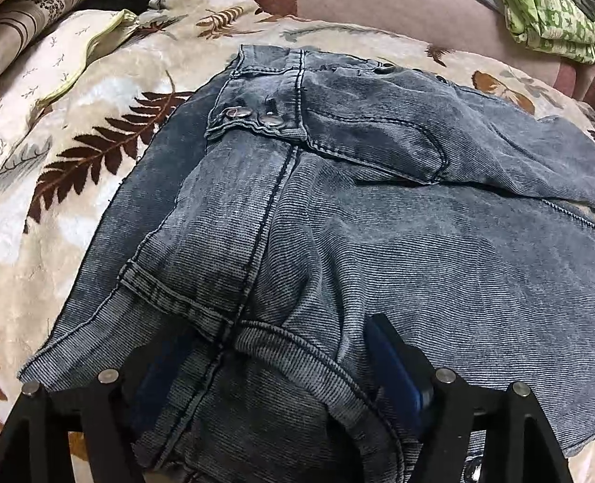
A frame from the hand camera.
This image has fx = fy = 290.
The range from the camera to the leaf-patterned blanket at [54, 144] is 149 mm.
In this photo, of the point at [497, 282] and the point at [78, 309], the one closer to the camera is the point at [78, 309].
Along the camera's viewing axis, the point at [143, 249] is 125 mm out.
